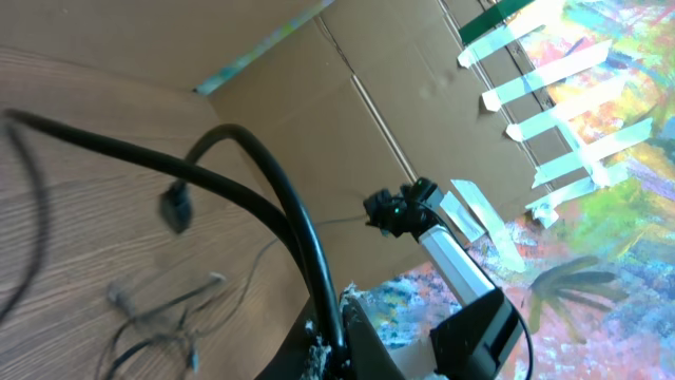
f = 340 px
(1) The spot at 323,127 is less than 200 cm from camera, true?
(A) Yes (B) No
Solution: A
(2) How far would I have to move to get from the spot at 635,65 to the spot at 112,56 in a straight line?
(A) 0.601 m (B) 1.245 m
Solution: B
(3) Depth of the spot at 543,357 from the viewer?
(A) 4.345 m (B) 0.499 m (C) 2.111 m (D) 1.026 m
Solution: D
